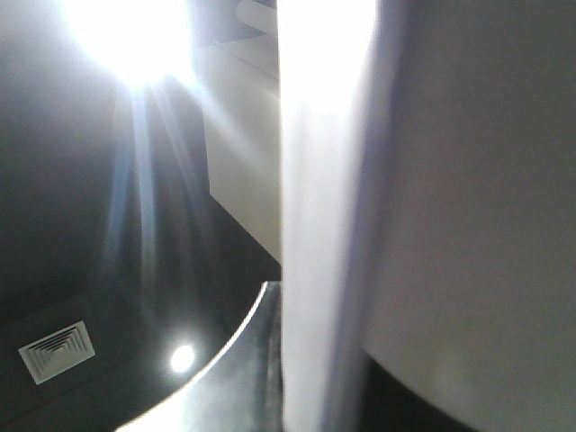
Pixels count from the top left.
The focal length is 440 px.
Prompt: What depth does the camera see the paper at (449, 197) at? I need it in centimetres. Just the number.
Response: 6.8

Prompt: What depth does the camera see the surface at (468, 323) at? I need it in centimetres. Just the number.
Response: 7.1

Prompt: What depth does the camera see the surface at (546, 316) at? I need it in centimetres. Just the number.
Response: 6.7

Prompt: What depth does the camera see the surface at (546, 308) at? I need it in centimetres. Just the number.
Response: 6.7

Prompt: What depth does the camera see the surface at (247, 355) at? I need it in centimetres. Just the number.
Response: 8.0

